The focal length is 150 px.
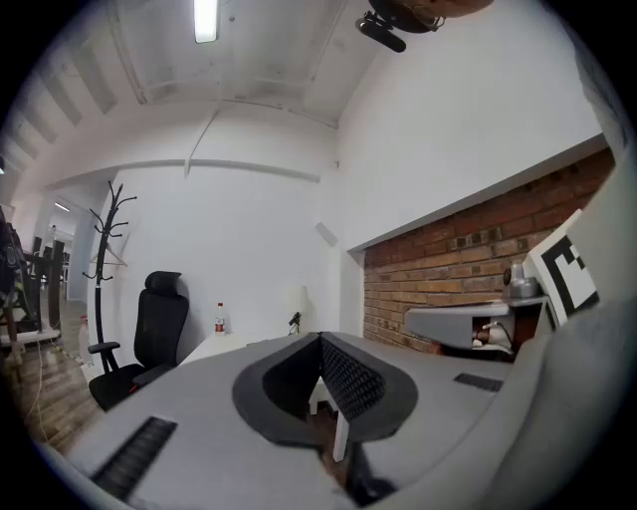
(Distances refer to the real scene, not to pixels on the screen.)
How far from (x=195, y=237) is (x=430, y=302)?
1.589 m

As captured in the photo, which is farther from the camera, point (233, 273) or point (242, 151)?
point (242, 151)

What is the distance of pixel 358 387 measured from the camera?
6.2cm

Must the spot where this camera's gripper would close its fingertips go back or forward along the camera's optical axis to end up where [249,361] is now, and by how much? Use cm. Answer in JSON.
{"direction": "back", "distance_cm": 4.7}

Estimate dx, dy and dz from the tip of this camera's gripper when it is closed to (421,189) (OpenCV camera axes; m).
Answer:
(0.444, -0.345, 0.454)

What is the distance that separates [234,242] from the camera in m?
1.074

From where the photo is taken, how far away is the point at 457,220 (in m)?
0.517

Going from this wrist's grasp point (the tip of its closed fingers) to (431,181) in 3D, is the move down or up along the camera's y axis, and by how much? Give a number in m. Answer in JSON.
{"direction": "up", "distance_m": 0.365}

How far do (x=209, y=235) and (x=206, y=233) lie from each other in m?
0.032

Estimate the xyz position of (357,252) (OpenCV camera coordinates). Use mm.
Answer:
(311, -23, 1206)

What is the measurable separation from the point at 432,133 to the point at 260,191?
4.157 feet

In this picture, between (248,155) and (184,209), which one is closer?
(184,209)

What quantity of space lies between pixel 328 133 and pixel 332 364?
6.909 feet

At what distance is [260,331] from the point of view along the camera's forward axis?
1014 mm

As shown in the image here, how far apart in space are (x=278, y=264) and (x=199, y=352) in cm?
77.7

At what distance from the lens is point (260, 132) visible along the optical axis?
1.249 m

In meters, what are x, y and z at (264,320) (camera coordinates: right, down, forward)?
(-0.415, 0.487, 1.039)

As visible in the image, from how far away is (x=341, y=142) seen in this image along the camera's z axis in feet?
4.639

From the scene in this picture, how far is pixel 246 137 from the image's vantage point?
47.03 inches

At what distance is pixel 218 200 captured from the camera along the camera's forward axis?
1.083 meters

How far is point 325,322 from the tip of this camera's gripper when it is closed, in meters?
1.176

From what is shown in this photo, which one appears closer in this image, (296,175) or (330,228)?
(330,228)

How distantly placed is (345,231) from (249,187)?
920mm

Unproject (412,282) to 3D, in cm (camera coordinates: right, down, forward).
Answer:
(49.8, 14.6, 72.8)

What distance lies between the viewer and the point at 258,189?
120.8 centimetres
